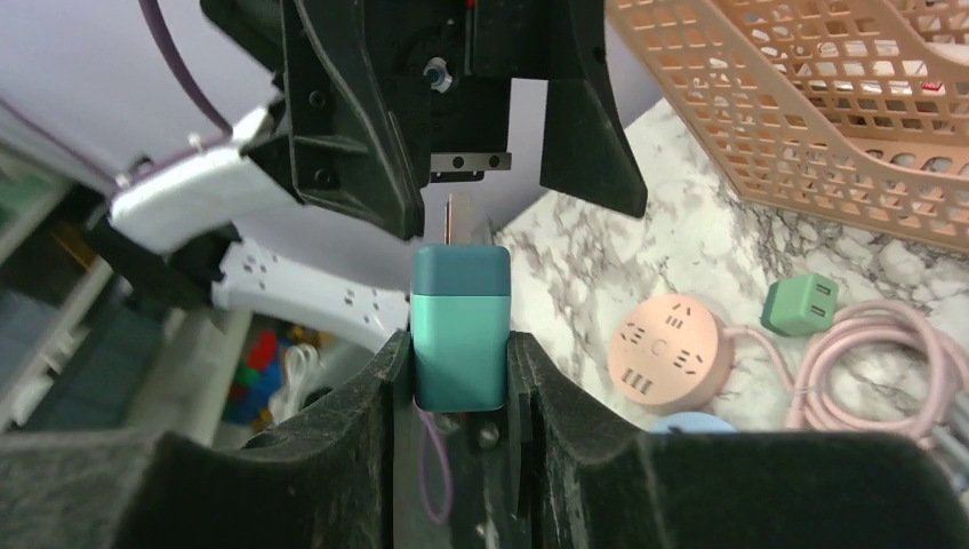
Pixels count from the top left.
Determine whether the teal plug located at (x=462, y=273) is wider than 5 cm. (yes/no)
Answer:
No
Before I go further, how long is the teal plug located at (x=462, y=273), in centimetres? Tell me briefly.
Answer:
Looks like 4.4 cm.
Can you see whether the round blue power strip or the teal plug located at (x=462, y=273) is farther from the camera? Answer in a sentence.
Answer:
The round blue power strip is further away.
